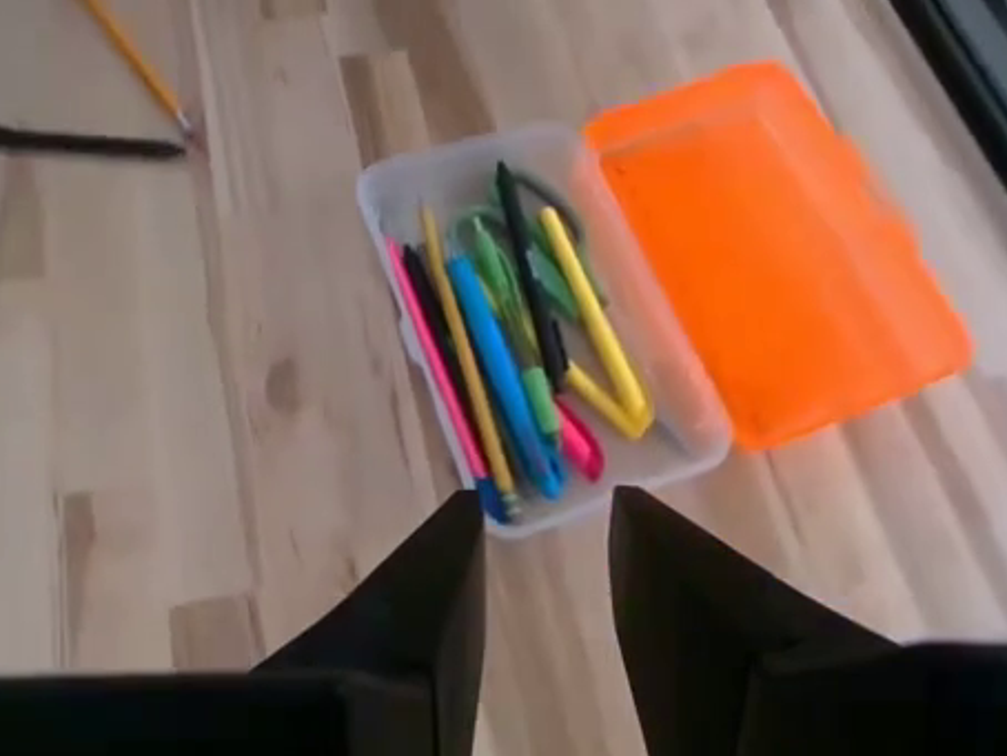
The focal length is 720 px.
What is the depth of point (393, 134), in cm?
44.3
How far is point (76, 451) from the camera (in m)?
0.35
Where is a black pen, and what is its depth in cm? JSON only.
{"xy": [546, 329], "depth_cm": 37.8}
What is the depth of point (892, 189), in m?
0.46
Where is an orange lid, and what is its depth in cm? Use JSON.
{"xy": [819, 322], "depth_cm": 40.4}
